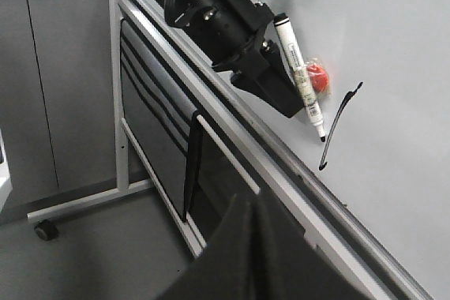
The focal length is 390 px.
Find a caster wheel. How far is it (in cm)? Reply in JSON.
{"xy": [44, 230], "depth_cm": 117.1}
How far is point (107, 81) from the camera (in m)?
1.04
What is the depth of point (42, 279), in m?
1.07
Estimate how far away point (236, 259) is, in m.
0.08
